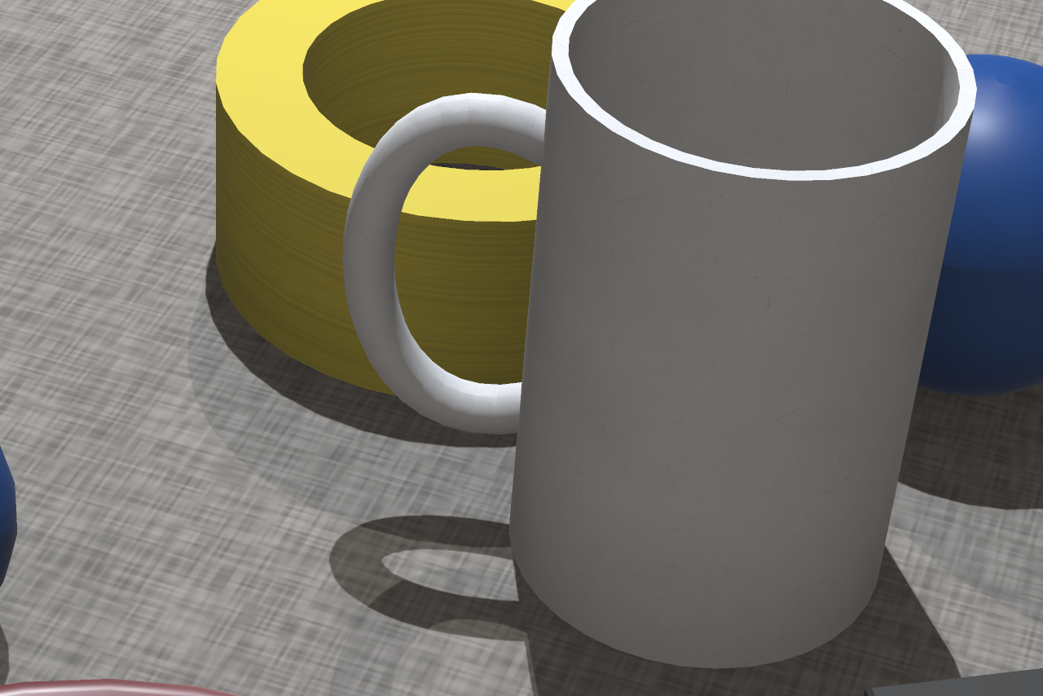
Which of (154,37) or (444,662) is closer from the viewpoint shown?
(444,662)

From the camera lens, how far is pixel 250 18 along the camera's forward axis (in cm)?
59.9

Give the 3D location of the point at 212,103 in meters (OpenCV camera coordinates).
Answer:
(-0.077, -0.061, 0.658)

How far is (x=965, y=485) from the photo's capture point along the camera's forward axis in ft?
1.83

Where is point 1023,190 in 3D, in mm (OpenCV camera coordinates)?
(102, -32, 535)

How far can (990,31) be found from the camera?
0.71 meters

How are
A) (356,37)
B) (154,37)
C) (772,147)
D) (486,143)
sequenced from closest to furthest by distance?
(486,143)
(772,147)
(356,37)
(154,37)

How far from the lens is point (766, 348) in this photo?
0.46 m

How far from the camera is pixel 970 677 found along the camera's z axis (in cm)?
43.9

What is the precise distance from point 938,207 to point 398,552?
13.5cm

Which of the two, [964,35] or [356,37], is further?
[964,35]

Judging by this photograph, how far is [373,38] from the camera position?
2.016ft

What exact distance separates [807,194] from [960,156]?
3.7 cm

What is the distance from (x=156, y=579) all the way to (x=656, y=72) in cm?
14.0

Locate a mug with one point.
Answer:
[701,309]

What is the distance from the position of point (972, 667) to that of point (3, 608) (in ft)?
0.62

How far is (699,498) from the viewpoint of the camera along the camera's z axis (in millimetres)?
484

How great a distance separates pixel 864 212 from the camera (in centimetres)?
44.9
